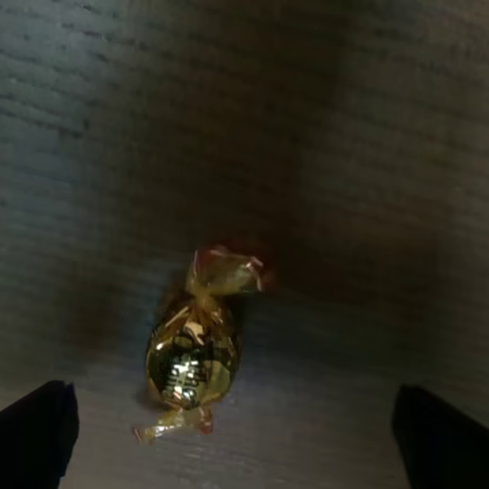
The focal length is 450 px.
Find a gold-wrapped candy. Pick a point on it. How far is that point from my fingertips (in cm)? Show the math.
Where the fingertips would meet: at (242, 385), depth ~ 9.9 cm
Gold-wrapped candy: at (193, 351), depth ~ 9.0 cm
Forward = object depth - fingertip depth = 9.0 - 9.9 = -0.9 cm
Right of the fingertips ~ -1.0 cm
Down from the fingertips ~ -1.0 cm
Distance = sqrt(forward**2 + right**2 + down**2) = sqrt((-0.9)**2 + (-1.0)**2 + (-1.0)**2) = 1.7 cm
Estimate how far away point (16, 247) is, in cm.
9.4
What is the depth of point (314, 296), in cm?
10.2
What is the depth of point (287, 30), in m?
0.080
